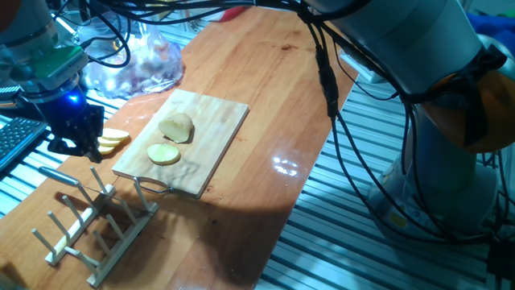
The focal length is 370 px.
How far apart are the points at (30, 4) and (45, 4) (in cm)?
3.1
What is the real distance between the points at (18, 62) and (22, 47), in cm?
4.4
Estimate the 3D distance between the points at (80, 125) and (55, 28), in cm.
17.8
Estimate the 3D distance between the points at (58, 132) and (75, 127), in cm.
2.8
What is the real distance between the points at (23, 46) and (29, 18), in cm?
4.0
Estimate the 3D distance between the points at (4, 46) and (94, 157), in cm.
25.9
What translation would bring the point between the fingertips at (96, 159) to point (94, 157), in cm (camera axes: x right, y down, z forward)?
0.4, -0.5, -2.1
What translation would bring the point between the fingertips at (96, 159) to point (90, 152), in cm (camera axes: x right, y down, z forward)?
0.1, -1.5, -3.1
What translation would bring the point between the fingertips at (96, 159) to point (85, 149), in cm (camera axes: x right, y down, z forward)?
-0.1, -2.1, -4.6
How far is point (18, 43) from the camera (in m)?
0.505
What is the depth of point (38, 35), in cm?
51.6
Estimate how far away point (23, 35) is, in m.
0.502
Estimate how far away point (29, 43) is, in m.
0.514
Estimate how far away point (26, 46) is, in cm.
51.3
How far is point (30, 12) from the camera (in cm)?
49.6
